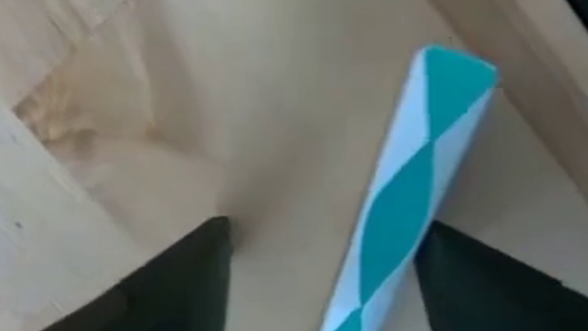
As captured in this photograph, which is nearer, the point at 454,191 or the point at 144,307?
the point at 144,307

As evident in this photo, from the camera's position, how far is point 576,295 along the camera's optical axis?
7.4 cm

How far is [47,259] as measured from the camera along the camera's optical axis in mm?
102

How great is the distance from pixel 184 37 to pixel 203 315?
4.8cm

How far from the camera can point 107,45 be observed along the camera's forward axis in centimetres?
8.9

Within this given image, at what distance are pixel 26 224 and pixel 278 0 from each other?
0.213ft

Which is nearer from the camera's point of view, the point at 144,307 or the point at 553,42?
the point at 144,307

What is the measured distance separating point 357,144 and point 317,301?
3.3 cm

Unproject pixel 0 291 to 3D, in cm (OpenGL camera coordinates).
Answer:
(-6.0, -2.6, -10.4)

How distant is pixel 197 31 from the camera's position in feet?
0.291

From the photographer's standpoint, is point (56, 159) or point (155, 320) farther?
point (56, 159)

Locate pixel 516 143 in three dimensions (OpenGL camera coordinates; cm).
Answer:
(4.0, 0.4, -9.5)

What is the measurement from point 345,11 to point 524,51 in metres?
0.032

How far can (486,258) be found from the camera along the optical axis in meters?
0.086

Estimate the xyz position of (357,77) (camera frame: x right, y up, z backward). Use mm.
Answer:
(11, 16, -91)

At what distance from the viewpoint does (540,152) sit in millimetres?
95

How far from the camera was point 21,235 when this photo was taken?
0.329ft

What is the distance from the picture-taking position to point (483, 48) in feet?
0.294

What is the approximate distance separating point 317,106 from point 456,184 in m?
0.030

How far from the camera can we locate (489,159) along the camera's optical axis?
3.76 inches
